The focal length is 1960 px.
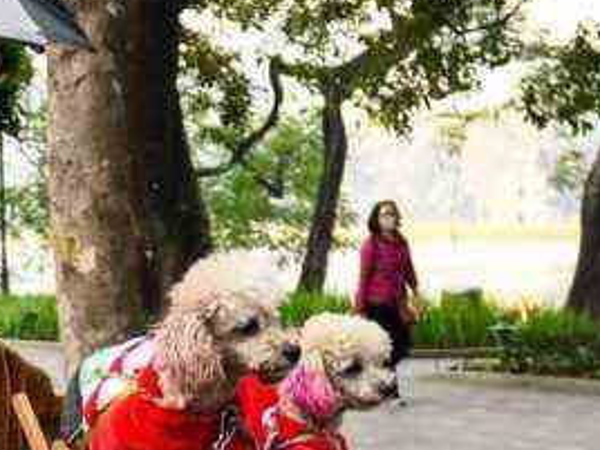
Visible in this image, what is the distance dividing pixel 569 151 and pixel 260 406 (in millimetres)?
28957

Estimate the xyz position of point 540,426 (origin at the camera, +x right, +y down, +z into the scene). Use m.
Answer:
(1.97, 1.66, 16.30)

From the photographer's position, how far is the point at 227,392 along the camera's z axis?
12.2 ft

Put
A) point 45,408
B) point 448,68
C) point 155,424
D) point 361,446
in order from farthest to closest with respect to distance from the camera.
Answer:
point 448,68 → point 361,446 → point 45,408 → point 155,424

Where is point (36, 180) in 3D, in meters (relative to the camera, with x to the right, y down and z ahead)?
(-4.80, -0.82, 35.52)

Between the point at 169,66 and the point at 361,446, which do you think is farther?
the point at 361,446

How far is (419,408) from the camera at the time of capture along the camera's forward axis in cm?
1779

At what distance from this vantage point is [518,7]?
18.9m

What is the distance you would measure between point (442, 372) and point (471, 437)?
583cm

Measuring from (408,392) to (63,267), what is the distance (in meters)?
11.9

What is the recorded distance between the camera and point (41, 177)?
1400 inches

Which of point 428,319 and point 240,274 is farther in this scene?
point 428,319

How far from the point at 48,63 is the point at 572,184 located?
28.3 meters

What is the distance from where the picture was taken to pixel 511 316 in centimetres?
2631

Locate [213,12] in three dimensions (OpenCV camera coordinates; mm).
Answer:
(-985, -2431, 22400)

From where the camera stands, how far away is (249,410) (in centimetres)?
476

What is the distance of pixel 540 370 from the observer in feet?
67.5

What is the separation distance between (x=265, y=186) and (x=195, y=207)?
24.0 meters

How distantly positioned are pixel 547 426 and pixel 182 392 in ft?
42.3

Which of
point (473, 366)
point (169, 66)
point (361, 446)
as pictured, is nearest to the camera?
point (169, 66)

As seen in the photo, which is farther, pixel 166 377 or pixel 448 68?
pixel 448 68

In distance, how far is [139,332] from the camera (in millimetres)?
7593

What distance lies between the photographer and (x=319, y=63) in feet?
80.1
